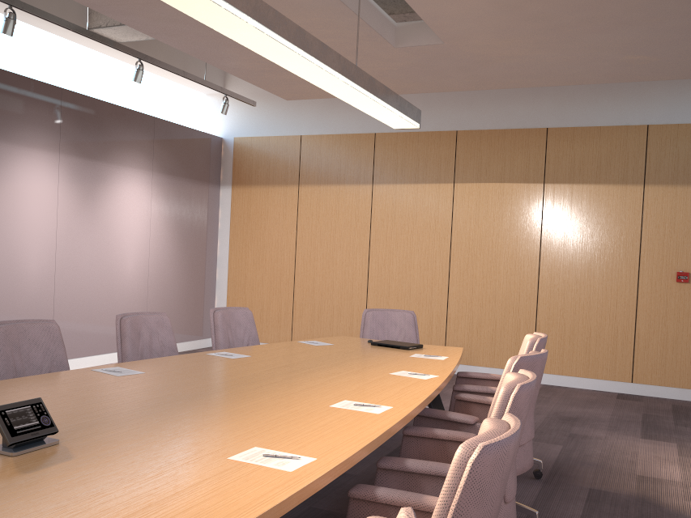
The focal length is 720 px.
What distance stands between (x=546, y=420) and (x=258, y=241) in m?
5.00

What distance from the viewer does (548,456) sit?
532 centimetres

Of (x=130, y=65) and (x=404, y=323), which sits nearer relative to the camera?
(x=404, y=323)

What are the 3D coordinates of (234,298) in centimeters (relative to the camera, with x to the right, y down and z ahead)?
(-160, 57, 1028)

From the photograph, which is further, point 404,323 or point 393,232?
point 393,232

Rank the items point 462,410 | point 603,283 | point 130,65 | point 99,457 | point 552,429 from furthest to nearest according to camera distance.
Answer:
point 130,65
point 603,283
point 552,429
point 462,410
point 99,457

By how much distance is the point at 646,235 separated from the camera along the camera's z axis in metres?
8.19

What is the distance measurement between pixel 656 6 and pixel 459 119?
438cm

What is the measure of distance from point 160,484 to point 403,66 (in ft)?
16.8

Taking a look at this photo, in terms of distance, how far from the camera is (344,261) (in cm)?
962

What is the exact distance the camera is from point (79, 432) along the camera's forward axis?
2.41 meters

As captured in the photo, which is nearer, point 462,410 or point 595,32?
point 462,410

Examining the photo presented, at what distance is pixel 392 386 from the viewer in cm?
364

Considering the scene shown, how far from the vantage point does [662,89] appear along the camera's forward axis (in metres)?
8.16

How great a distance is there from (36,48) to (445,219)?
5.10 metres

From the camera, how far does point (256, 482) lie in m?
1.99

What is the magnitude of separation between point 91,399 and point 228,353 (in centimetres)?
159

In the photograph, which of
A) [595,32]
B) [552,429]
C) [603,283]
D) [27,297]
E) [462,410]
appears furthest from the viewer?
[603,283]

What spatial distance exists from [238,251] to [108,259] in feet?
7.59

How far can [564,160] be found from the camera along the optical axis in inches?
337

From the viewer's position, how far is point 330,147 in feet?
31.9

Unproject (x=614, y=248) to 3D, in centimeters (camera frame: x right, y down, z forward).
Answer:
(306, -11, 831)

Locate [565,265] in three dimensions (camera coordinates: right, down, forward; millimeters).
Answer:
(2580, 83, 8515)
